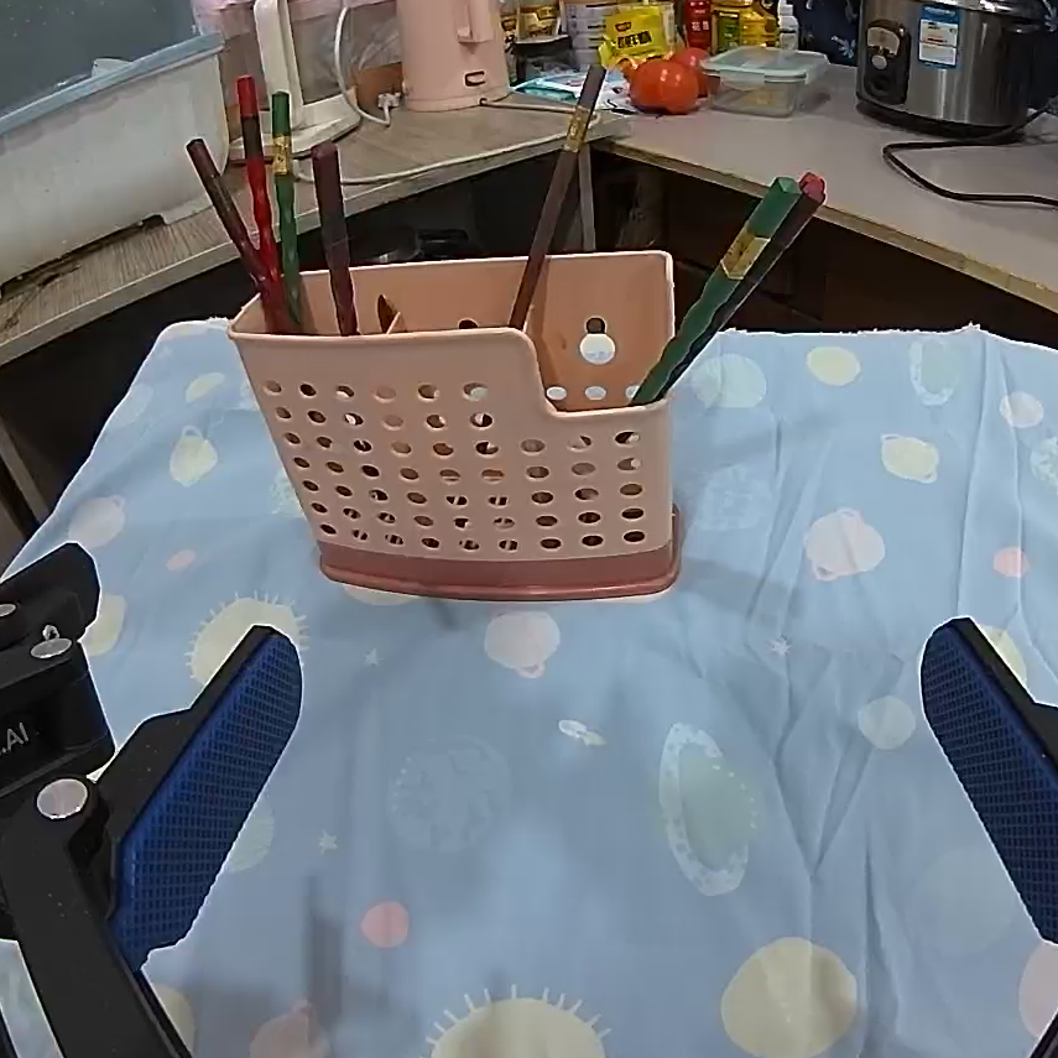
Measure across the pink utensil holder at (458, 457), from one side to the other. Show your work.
Physical size: about 16.1 cm
Edge pixels: (448, 262), (463, 598)
Size in pixels = sqrt((463 - 448)^2 + (598 - 262)^2) = 336 px
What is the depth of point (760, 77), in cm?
91.3
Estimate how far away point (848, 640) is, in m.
0.322
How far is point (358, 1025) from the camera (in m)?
0.195
